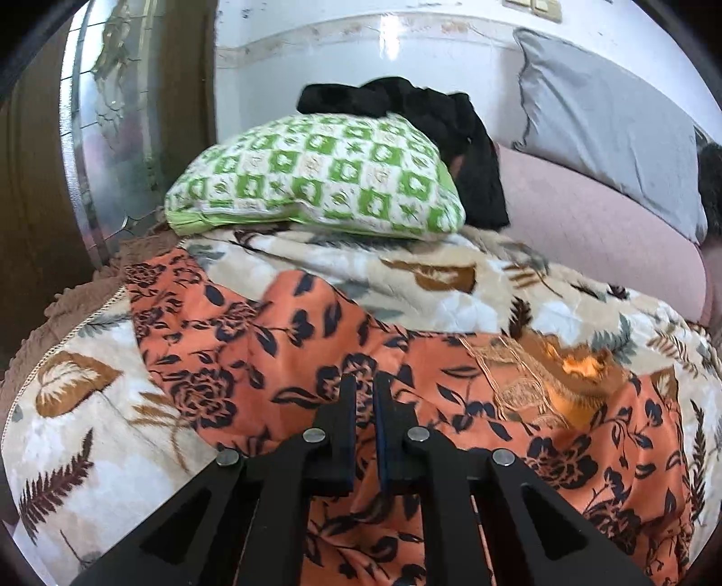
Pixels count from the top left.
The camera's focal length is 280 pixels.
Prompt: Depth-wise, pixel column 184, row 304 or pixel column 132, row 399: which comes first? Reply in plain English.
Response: I'd say pixel column 132, row 399.

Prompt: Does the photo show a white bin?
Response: No.

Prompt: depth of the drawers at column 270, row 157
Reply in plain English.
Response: I'd need a view that shows the drawers, and this one doesn't.

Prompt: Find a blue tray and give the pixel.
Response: The camera can't see the blue tray from here.

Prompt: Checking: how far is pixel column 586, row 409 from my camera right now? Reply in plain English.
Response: Roughly 19.6 cm from the viewpoint.

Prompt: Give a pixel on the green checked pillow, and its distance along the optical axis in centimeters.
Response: column 316, row 180, 35.2 cm

